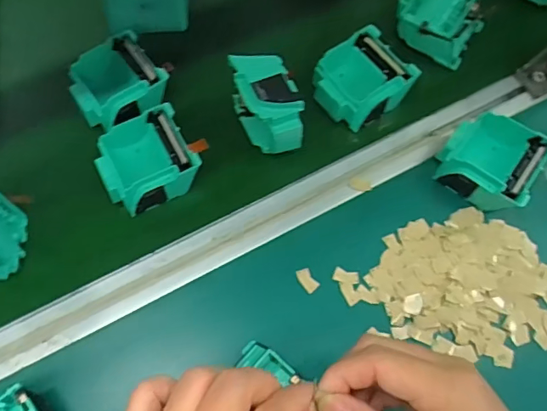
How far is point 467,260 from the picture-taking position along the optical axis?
41.7 cm

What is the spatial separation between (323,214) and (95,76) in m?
0.256

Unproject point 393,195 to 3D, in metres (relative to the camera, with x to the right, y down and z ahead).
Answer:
(0.108, -0.009, 0.447)

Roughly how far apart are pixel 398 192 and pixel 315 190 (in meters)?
0.075

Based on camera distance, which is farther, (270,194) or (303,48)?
(303,48)

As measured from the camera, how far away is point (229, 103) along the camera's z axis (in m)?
0.490

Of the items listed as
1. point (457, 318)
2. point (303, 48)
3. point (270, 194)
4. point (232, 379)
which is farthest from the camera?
point (303, 48)

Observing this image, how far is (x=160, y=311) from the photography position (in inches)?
16.53

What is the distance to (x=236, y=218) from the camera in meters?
0.441

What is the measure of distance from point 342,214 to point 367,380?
0.203 meters

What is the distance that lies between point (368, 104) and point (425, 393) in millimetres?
279

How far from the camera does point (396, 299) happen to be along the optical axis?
1.351 ft

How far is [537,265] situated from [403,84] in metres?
0.193

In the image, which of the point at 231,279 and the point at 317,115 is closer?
the point at 231,279

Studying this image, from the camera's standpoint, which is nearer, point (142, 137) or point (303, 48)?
point (142, 137)

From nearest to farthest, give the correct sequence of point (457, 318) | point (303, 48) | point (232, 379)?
1. point (232, 379)
2. point (457, 318)
3. point (303, 48)

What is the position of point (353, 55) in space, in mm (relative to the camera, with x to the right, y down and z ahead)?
(78, -146, 487)

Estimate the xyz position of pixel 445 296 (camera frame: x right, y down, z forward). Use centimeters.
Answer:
(13.9, 7.4, 40.3)

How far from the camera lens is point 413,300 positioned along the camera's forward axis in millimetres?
407

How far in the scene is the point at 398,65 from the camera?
0.470 meters

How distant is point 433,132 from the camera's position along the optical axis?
47.7cm

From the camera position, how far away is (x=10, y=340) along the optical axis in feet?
1.301

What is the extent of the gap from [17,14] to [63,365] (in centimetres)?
38.3
